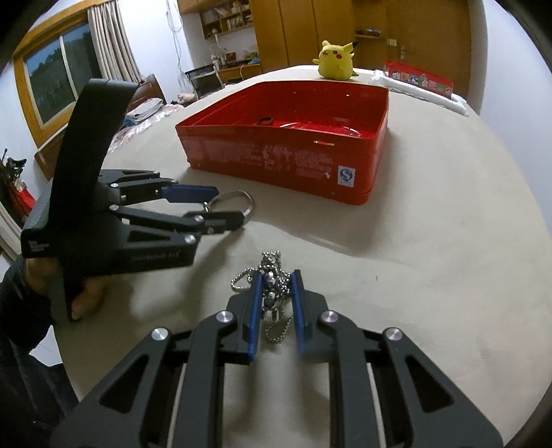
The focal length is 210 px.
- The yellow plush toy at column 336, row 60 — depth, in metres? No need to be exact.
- 0.53 metres
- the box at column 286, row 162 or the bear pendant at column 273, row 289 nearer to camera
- the bear pendant
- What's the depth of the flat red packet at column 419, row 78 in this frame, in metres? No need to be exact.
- 0.45 metres
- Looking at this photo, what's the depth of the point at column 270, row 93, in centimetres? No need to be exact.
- 36 centimetres
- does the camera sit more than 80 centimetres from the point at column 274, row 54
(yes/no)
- yes
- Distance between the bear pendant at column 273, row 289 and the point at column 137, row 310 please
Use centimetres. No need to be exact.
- 12 centimetres
